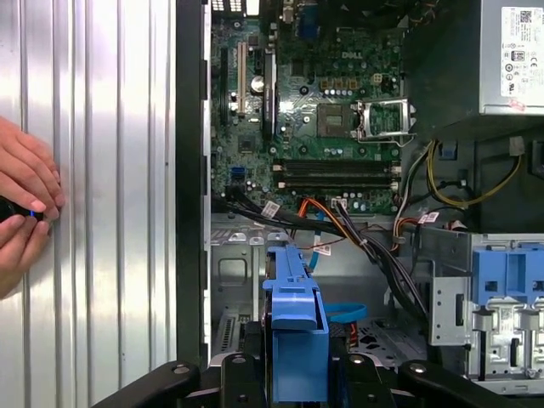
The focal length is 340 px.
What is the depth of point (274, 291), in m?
0.147
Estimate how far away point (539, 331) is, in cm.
29.5
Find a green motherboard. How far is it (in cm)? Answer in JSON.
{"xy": [308, 153], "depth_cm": 42.6}
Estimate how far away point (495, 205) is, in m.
0.407
